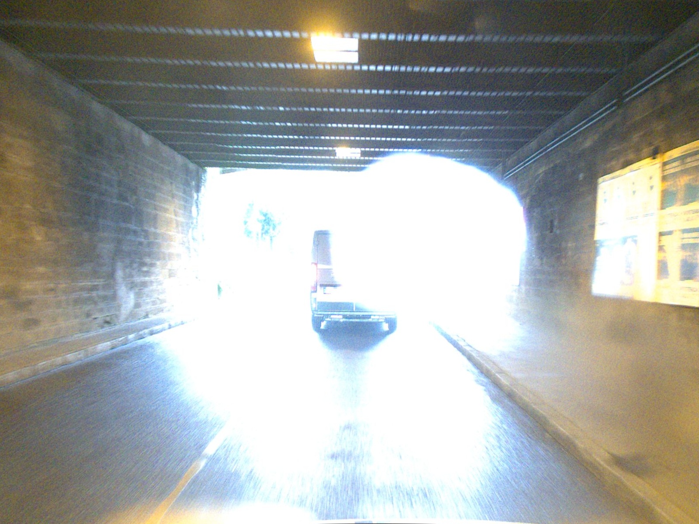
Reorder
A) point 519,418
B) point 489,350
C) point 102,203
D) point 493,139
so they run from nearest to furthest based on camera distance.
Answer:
point 519,418, point 489,350, point 102,203, point 493,139

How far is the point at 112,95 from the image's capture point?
14075 mm

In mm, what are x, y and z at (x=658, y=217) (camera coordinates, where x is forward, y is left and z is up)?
(8859, -3939, 543)

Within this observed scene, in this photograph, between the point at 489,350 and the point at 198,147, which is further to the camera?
the point at 198,147

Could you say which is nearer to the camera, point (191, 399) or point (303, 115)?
point (191, 399)

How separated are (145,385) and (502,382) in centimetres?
451

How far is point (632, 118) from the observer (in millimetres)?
10034

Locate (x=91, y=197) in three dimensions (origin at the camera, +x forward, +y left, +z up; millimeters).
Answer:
(12836, 4642, 1112)

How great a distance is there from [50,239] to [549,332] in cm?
923

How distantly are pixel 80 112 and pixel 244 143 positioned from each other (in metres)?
6.31

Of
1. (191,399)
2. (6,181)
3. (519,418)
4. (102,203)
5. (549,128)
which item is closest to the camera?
(519,418)

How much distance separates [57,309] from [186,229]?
339 inches

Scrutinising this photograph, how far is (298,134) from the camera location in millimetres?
16924

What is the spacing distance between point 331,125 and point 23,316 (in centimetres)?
766

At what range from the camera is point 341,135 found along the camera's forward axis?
16900 mm

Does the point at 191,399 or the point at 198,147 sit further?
the point at 198,147

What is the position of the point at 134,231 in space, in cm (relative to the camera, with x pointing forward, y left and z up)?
(1531, 461, 63)

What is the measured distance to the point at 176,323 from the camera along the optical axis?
15917 mm

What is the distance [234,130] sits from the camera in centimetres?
1702

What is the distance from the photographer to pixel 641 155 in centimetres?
965

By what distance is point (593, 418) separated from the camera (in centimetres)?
642

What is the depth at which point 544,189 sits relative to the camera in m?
15.0

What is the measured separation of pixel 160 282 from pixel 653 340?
1173 cm
